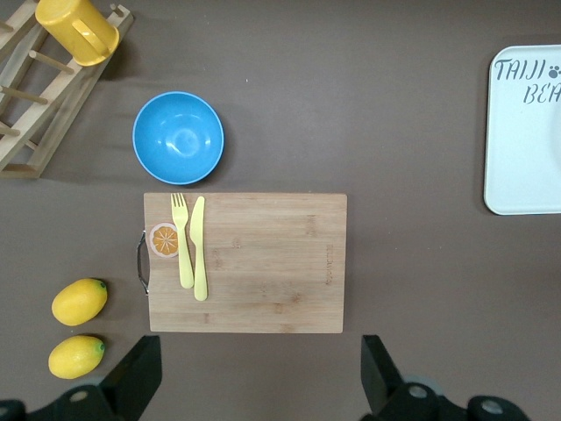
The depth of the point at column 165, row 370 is 59.4 centimetres.
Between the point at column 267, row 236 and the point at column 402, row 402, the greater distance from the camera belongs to the point at column 267, row 236.
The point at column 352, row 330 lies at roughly 58.7 centimetres from the camera.
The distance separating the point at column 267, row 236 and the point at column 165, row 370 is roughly 30.4 centimetres.
